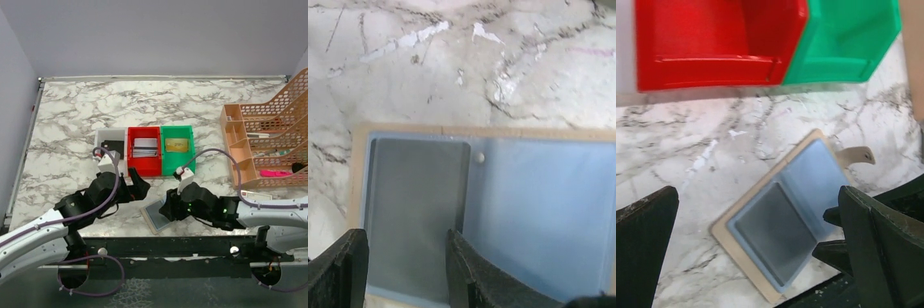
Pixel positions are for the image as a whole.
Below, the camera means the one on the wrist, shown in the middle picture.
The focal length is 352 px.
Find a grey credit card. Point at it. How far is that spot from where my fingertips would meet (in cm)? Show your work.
Where the fingertips would meet: at (405, 237), depth ≈ 14.9 cm
Grey credit card: at (416, 208), depth ≈ 19.2 cm
Forward = object depth − fingertip depth = 19.2 − 14.9 = 4.3 cm
Right of the fingertips ≈ 0.5 cm
Down from the fingertips ≈ -1.0 cm
Straight-line distance = √(forward² + right² + down²) = √(4.3² + 0.5² + (-1.0)²) = 4.4 cm
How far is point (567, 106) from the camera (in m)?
0.17
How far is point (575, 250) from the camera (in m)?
0.16
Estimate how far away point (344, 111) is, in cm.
22.4
